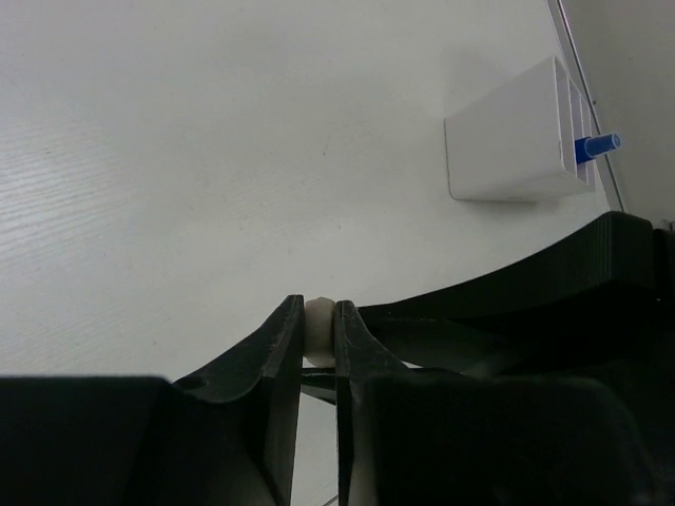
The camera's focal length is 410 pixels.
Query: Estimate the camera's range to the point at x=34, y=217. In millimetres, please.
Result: Relative to the camera, the point at x=34, y=217 sits at a depth of 282 millimetres.
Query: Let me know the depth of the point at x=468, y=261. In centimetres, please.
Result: Relative to the camera, the point at x=468, y=261 sits at a depth of 44.7 centimetres.
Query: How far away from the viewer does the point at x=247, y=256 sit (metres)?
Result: From the viewpoint of this photo, the point at x=247, y=256 is 0.344 metres away.
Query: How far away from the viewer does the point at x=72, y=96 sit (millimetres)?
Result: From where the picture was taken, the point at x=72, y=96 is about 296 millimetres away.
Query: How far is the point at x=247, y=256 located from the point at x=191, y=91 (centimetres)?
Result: The point at x=191, y=91 lies at a distance from the point at x=247, y=256 of about 14.2 centimetres.
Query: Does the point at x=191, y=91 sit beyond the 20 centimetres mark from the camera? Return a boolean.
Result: True
